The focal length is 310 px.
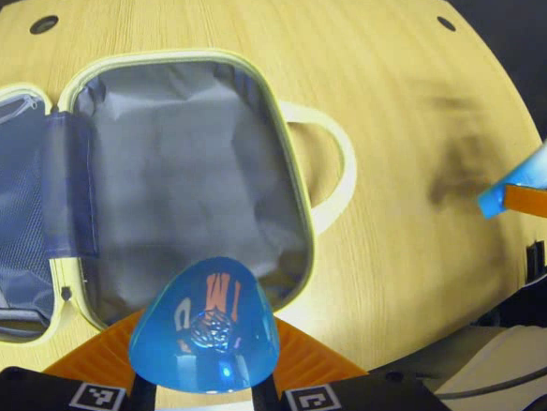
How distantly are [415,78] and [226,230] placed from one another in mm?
421

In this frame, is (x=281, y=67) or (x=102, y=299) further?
(x=281, y=67)

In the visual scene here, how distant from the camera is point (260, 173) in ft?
1.108

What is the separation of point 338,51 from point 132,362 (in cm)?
49.4

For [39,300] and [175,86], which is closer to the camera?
[39,300]

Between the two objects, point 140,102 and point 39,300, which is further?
point 140,102

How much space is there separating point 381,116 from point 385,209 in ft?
0.481

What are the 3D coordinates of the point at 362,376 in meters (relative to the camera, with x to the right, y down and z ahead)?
(0.033, 0.064, 0.082)

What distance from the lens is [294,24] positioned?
410 mm

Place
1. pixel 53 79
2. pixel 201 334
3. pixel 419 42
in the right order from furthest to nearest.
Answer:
pixel 419 42 → pixel 53 79 → pixel 201 334

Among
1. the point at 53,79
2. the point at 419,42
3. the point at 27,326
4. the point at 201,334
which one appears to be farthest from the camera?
the point at 419,42

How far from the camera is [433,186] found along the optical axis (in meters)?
0.369

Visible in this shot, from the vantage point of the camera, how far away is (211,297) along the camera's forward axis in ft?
0.331

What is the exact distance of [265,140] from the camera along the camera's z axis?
332 millimetres

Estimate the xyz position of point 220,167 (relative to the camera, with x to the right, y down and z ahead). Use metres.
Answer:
(-0.059, -0.049, 0.333)

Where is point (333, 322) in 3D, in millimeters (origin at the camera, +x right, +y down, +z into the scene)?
(72, 145, 305)

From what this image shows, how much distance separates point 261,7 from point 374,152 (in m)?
0.330

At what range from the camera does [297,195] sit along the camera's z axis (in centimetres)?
27.7

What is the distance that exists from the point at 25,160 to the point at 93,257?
0.158m

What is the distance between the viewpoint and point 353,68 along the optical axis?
1.326ft

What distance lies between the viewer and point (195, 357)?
85 millimetres

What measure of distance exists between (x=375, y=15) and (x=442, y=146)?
0.326m

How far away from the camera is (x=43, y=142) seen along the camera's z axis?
22.9 centimetres
